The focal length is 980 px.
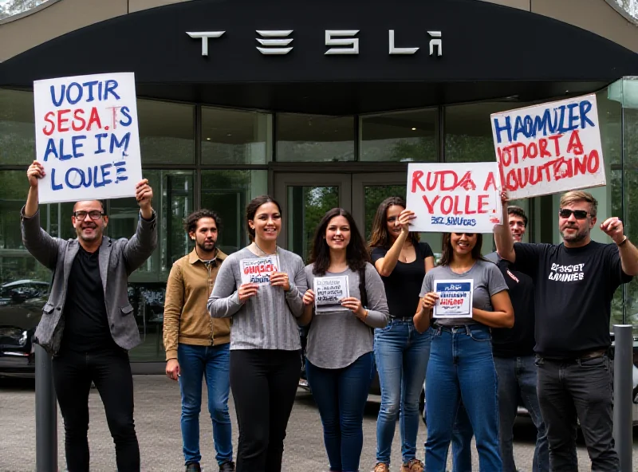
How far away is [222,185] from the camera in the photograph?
15.1 m

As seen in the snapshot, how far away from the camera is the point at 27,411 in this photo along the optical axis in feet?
37.2

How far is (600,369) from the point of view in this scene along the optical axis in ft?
19.1

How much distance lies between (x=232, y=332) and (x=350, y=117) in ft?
30.8

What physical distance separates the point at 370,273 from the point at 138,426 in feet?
14.8

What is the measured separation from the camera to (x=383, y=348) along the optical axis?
7.31m

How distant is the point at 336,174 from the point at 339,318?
28.6 feet

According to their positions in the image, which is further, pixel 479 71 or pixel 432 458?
pixel 479 71

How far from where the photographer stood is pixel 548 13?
13.9 meters

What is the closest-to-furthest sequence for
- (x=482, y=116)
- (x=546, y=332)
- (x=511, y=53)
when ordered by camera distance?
(x=546, y=332) < (x=511, y=53) < (x=482, y=116)

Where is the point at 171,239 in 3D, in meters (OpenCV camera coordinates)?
(-2.27, 0.06, 14.98)

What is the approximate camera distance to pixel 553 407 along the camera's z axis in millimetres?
5949

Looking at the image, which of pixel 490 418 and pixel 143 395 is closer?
pixel 490 418

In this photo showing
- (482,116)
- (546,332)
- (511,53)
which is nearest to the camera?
(546,332)

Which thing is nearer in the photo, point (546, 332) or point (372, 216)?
point (546, 332)

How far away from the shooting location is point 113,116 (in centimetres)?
641

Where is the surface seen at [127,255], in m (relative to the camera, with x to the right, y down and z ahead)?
(-1.24, 0.13, 6.30)

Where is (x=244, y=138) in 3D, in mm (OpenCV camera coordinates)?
(-1160, -1519, 15188)

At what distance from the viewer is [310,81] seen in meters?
12.2

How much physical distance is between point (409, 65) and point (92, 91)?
6.47 m

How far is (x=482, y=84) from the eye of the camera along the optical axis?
12.7 m

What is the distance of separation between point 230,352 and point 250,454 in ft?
2.17

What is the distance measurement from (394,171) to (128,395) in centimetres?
935
